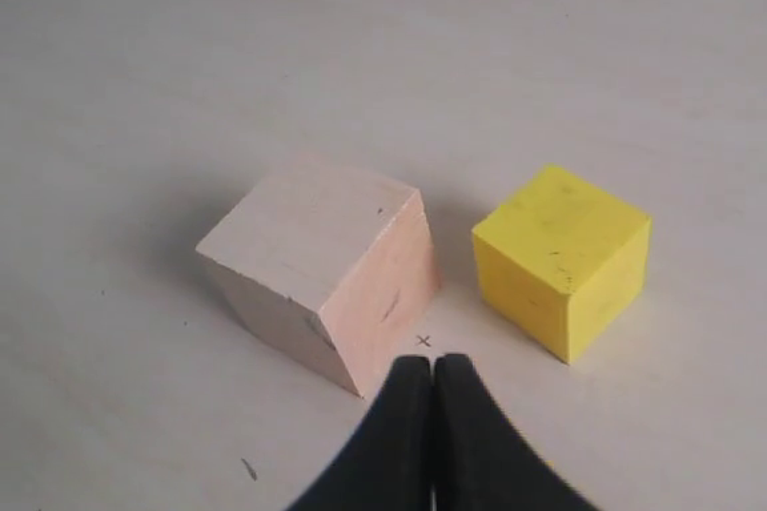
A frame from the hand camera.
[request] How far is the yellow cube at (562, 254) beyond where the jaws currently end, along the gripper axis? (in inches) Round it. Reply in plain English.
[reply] That'd be 7 in.
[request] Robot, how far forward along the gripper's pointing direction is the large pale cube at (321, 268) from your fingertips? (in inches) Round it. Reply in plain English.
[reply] Close to 7 in.
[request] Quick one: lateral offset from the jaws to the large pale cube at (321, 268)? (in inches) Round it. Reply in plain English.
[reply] Looks like 2 in to the left.
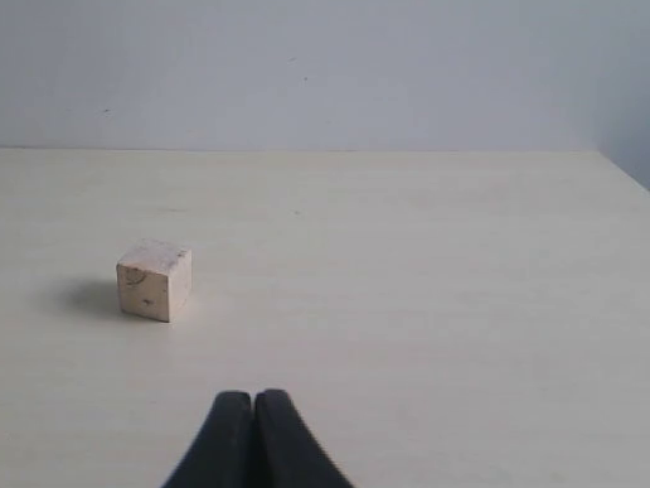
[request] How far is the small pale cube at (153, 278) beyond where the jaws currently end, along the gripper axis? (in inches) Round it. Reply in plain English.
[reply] That'd be 11 in.
